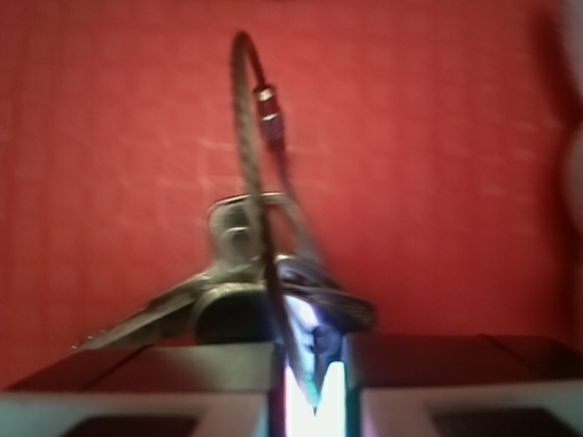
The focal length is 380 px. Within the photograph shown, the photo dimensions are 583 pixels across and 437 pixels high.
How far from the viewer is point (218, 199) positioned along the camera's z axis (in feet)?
0.264

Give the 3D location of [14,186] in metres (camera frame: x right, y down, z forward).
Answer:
(-0.060, -0.007, 0.080)

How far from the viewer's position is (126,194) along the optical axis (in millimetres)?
80

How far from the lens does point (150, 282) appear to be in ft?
0.259

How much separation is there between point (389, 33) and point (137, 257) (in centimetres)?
7.4

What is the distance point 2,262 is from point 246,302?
0.055 metres

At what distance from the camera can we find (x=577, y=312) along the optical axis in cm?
7.4

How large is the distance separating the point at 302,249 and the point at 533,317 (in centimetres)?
5.5

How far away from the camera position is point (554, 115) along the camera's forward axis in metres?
0.084

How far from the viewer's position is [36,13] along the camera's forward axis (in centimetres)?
8.3

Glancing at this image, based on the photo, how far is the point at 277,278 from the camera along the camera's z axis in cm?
7.1

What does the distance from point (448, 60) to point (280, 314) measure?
0.067 m

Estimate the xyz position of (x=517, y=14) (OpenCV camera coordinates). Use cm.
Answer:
(5.4, -4.9, 8.6)

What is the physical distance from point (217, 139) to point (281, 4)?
0.034 metres

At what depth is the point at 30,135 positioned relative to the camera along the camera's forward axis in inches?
3.17

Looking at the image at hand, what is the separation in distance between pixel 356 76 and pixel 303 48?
0.013m

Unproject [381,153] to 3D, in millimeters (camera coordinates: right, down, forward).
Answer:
(20, -14, 82)

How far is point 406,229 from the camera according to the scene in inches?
3.20
